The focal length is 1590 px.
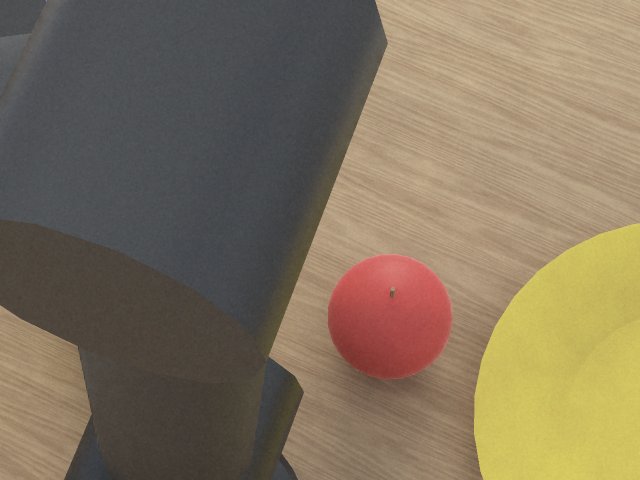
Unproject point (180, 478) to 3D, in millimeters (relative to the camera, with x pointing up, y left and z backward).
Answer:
(-97, 57, -649)

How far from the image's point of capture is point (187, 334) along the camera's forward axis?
1.349 feet

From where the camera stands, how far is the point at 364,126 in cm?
101.2

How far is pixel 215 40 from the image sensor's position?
395mm

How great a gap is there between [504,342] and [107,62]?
0.578 meters

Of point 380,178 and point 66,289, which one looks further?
point 380,178

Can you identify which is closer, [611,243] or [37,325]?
[37,325]

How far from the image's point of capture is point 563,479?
91.4 centimetres

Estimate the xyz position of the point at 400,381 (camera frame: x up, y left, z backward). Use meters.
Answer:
(-0.084, -0.048, -0.945)

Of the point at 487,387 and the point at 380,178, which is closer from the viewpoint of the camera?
the point at 487,387

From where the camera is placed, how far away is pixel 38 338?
956mm

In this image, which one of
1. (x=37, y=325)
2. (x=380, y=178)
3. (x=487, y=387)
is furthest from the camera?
(x=380, y=178)

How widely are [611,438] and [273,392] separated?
271 mm

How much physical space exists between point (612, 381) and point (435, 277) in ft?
0.412

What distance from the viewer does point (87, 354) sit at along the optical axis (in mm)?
539

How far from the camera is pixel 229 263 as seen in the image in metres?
0.387

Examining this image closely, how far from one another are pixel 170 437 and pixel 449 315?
1.152 feet

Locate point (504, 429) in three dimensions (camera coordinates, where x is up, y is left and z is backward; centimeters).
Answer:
(-10.9, -10.6, -91.9)

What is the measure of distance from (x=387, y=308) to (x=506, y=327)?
0.088m

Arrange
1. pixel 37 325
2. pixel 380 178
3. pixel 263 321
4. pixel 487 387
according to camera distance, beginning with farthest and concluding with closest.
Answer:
pixel 380 178, pixel 487 387, pixel 37 325, pixel 263 321

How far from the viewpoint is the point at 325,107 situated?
16.26 inches

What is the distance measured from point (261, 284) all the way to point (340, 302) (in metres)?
0.512

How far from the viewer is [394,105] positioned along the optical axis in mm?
1018
